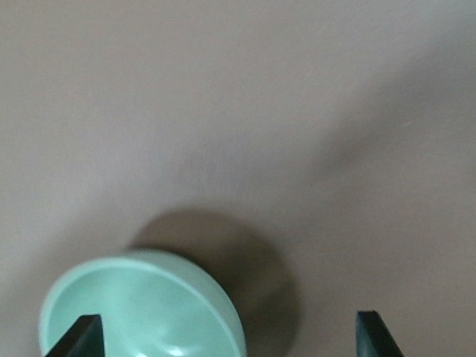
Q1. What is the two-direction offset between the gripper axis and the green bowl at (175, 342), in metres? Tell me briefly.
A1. Go 0.046 metres left and 0.078 metres down.

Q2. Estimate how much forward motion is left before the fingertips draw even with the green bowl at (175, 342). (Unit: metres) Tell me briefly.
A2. Something like 0.121 metres.

